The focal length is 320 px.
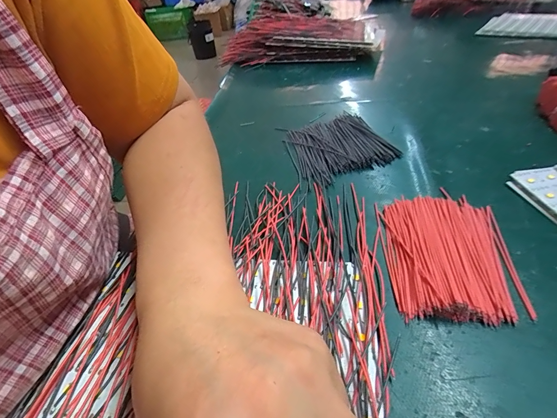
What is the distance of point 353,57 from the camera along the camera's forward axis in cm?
70.1

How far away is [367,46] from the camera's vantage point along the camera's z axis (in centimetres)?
67.0

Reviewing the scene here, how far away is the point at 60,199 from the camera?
174 mm

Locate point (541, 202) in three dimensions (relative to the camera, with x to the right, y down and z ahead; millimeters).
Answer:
(235, -6, 284)

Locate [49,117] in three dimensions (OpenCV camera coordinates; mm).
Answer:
(-118, -47, 164)

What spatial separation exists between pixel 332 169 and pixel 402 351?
21.0 centimetres

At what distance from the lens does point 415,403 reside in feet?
0.569

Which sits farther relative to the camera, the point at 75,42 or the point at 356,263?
the point at 356,263

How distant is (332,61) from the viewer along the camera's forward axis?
0.712m

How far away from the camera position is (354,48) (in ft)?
2.211

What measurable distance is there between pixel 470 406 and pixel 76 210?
24.2 cm

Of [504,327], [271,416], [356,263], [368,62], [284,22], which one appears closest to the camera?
[271,416]

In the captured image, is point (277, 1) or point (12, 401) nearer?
point (12, 401)

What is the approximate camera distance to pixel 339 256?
0.259 m

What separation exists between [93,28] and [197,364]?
19.3 cm

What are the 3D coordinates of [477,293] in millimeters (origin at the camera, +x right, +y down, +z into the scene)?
(133, 56, 211)

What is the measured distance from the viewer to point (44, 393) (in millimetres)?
189

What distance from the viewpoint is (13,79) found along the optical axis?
0.492ft

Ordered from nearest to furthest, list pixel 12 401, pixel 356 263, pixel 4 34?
pixel 4 34 → pixel 12 401 → pixel 356 263

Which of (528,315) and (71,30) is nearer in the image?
(71,30)

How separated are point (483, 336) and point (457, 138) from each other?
0.264 meters

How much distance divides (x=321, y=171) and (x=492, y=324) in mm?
212

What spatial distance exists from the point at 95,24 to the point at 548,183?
0.384 meters
